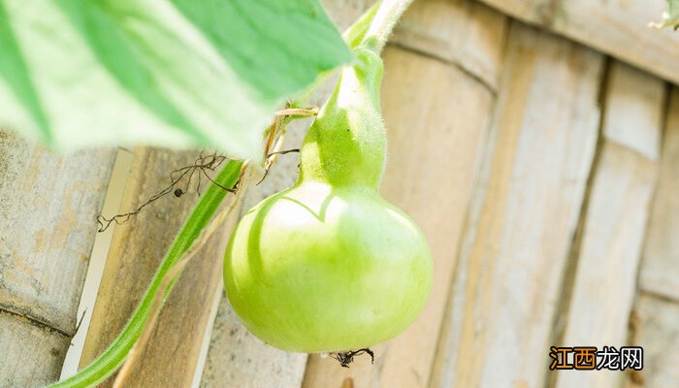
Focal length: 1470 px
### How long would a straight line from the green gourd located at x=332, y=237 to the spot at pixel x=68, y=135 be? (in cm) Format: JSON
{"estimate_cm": 18.8}

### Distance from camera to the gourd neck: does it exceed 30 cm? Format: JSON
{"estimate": true}

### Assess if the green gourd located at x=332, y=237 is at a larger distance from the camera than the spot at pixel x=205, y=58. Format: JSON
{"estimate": true}

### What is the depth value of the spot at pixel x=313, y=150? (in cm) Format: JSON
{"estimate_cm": 62.7}

